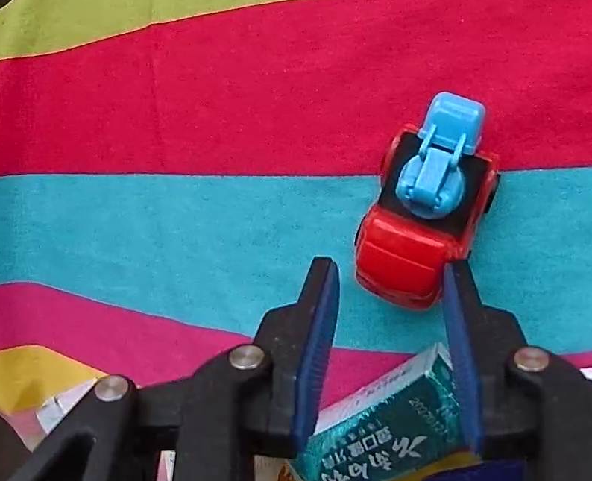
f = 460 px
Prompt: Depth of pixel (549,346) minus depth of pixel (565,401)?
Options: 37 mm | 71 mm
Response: 71 mm

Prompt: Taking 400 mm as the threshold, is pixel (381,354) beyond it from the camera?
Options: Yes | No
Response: No

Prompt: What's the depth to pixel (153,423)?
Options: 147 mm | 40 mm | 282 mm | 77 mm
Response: 77 mm

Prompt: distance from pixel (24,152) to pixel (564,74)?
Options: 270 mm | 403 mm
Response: 270 mm

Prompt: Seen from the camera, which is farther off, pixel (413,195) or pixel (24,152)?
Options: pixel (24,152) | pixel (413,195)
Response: pixel (24,152)

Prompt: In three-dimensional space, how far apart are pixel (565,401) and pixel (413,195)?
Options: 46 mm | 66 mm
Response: 66 mm

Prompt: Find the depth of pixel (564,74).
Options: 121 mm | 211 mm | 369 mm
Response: 121 mm

